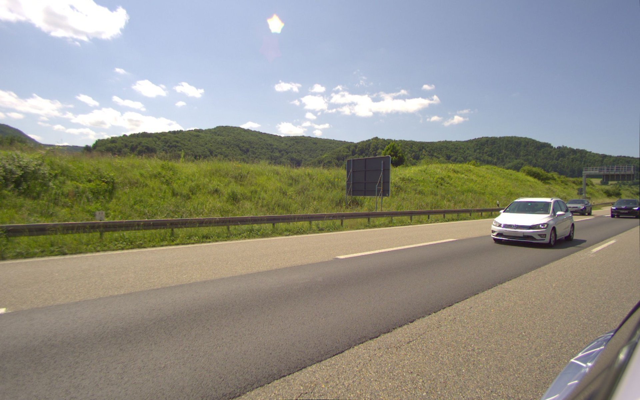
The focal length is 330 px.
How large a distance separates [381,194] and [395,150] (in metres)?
34.5

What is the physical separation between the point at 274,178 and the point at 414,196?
12.1 m

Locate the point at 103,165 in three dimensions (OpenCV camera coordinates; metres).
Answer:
(-9.52, -1.32, 14.86)

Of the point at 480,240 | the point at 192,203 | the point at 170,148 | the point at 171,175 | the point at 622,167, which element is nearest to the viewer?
the point at 480,240

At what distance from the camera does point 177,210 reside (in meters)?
14.0

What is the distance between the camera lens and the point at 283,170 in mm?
22348

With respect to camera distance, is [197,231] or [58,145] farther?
[58,145]

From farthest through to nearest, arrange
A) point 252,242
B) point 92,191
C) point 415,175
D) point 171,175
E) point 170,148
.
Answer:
point 415,175 → point 170,148 → point 171,175 → point 92,191 → point 252,242

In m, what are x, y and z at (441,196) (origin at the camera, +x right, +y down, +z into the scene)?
(11.37, 0.05, 29.79)

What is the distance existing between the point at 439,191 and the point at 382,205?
1057 centimetres

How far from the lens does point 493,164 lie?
6038 centimetres

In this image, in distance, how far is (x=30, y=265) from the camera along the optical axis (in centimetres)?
726

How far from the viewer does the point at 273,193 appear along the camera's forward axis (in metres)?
19.2

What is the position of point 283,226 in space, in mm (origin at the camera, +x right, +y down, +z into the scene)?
(-1395, 1225, 14122)

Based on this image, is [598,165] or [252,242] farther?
[598,165]

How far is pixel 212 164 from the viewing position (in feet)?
62.9

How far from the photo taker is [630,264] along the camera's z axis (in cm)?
746

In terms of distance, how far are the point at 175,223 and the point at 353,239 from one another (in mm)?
6102

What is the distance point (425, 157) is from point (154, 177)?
47.9m

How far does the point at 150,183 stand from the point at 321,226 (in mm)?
8033

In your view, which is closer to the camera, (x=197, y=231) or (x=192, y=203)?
(x=197, y=231)

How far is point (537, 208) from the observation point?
42.9 ft

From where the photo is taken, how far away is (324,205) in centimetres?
2016
